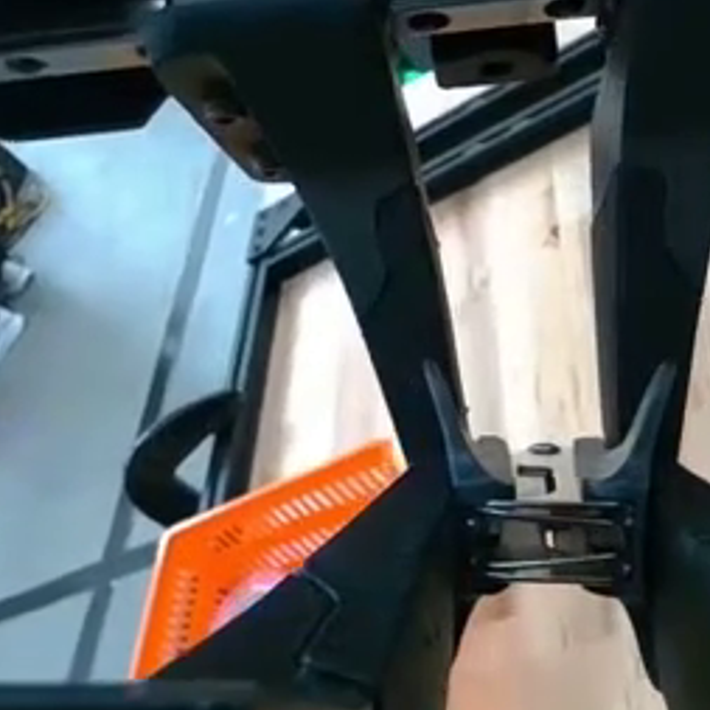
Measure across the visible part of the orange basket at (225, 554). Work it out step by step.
True size ≈ 15.5 cm
Edge pixels: (143, 616), (376, 441)
Size in pixels = √((376 - 143)² + (616 - 441)²) = 291 px
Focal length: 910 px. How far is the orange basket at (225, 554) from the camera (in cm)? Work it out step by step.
Depth = focal length · true size / size in pixels = 910 · 15.5 / 291 = 48.5 cm
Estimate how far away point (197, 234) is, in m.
3.026
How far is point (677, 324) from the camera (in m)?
0.118
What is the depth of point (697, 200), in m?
0.116
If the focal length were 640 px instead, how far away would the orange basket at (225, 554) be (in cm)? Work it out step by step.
Depth = focal length · true size / size in pixels = 640 · 15.5 / 291 = 34.1 cm
